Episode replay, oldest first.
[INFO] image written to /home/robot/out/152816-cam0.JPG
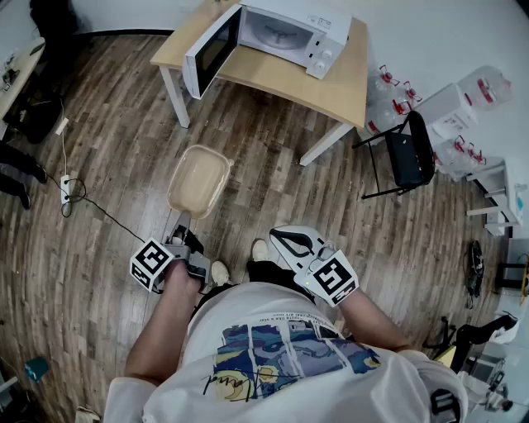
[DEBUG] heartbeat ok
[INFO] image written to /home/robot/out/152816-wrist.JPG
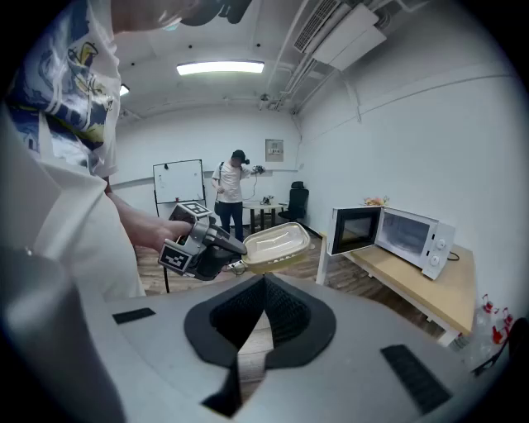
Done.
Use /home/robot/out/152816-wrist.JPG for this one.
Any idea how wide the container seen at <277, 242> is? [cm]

17

